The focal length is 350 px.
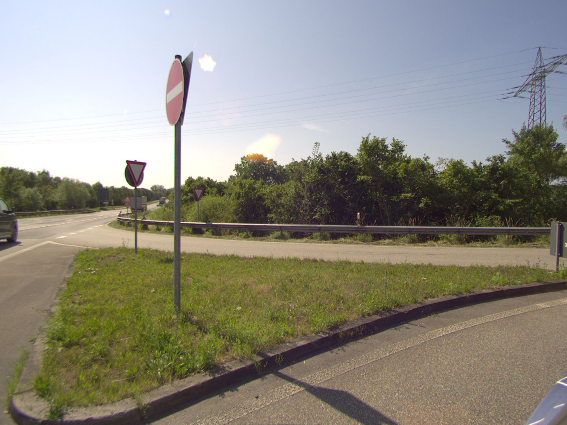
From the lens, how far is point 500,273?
6.74 meters

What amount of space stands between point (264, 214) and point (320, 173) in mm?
7335

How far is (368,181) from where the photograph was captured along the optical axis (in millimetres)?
21104

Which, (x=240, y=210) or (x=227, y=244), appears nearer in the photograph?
(x=227, y=244)

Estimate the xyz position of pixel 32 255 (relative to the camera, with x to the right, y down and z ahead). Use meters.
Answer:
(-7.76, 1.28, 10.97)

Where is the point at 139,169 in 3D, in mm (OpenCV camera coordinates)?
(-4376, -1259, 10691)

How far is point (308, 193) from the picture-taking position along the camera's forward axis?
2368 centimetres

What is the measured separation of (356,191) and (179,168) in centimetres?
1937

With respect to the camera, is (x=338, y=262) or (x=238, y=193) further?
(x=238, y=193)

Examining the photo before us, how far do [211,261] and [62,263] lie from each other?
3984 millimetres

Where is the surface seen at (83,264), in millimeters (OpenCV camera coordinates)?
(-4624, 1156, 8181)

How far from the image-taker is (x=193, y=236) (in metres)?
19.2

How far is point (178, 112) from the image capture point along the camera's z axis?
4194 mm

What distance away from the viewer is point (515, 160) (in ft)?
91.3

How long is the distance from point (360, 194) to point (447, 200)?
5167 millimetres

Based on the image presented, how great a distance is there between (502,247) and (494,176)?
41.2 feet

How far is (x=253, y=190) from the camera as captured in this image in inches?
1110

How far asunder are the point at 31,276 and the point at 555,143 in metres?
31.0

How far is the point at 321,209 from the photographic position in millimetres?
22408

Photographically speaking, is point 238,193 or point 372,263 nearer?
point 372,263

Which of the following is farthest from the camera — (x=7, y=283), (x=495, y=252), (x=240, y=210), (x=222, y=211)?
(x=222, y=211)

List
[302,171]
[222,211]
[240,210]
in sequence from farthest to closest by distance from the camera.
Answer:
[222,211], [240,210], [302,171]

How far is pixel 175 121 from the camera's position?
4.21 meters
